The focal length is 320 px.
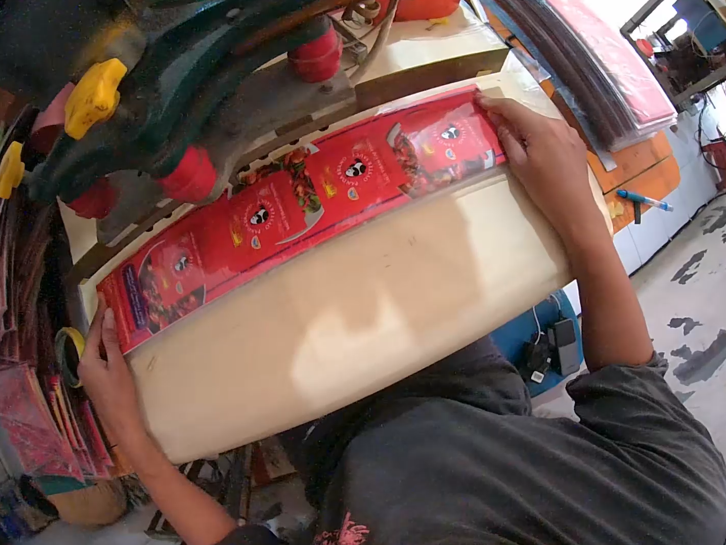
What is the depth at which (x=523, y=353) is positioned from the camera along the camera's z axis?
59.9 cm

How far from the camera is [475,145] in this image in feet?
0.957

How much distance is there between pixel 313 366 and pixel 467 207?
0.218 meters

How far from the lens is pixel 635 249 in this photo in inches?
42.48

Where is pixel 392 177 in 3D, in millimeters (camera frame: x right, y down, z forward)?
(27, -91, 294)

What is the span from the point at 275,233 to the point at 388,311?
13.3 cm

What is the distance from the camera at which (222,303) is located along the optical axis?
0.302 meters

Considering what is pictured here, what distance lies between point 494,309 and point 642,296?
1.010 metres

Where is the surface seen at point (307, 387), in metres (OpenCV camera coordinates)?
(-0.058, 0.116, 0.301)

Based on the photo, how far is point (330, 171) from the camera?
29.9 centimetres

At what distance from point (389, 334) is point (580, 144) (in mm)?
276

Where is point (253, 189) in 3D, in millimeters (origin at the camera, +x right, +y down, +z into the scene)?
(-115, -85, 305)

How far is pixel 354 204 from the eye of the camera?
11.59 inches

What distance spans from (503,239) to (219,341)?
0.311m

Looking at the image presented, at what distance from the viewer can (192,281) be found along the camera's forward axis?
0.990 ft

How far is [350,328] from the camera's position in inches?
11.77

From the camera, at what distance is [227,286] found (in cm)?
30.0
